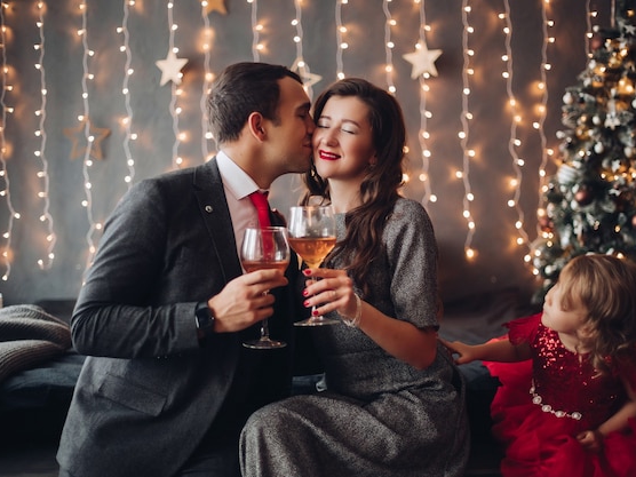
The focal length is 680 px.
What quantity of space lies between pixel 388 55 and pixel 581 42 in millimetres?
1378

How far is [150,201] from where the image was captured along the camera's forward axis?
1706 millimetres

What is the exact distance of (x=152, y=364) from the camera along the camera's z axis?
169cm

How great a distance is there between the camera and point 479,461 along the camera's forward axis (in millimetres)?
2283

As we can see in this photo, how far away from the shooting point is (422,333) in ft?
5.64

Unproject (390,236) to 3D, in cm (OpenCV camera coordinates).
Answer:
(20, -1, 184)

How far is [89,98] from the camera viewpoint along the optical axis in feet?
16.7

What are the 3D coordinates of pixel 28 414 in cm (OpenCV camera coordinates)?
(-107, 65, 252)

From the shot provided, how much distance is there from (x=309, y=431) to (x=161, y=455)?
366 millimetres

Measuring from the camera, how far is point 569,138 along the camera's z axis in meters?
3.94

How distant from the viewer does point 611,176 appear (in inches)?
148

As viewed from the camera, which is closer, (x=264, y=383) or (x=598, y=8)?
(x=264, y=383)

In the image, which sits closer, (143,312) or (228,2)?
(143,312)

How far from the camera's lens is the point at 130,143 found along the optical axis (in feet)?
16.6

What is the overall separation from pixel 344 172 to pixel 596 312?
860 mm

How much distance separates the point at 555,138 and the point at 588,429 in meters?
3.15

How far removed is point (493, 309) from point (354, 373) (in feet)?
10.2

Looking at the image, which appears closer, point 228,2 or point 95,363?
point 95,363

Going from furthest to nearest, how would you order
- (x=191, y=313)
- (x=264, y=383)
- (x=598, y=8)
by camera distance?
1. (x=598, y=8)
2. (x=264, y=383)
3. (x=191, y=313)

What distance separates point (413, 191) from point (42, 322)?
273cm

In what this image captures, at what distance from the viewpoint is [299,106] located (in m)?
2.03

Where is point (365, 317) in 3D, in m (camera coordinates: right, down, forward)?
(0.11, 0.18, 1.57)

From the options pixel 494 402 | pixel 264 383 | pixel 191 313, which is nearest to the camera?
pixel 191 313
